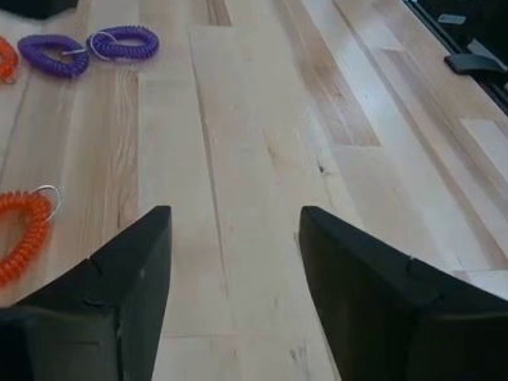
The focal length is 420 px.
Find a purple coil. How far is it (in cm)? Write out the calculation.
Position in the image: (40, 42)
Edges: (23, 56), (87, 56)
Size in the image = 87 − 23 = 64 px
True size ≈ 4.7 cm
Distance from the camera = focal length × true size ÷ size in the image = 420 × 4.7 ÷ 64 = 30.8 cm
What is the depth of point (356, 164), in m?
0.295
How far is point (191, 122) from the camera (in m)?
0.299
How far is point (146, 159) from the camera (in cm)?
26.8
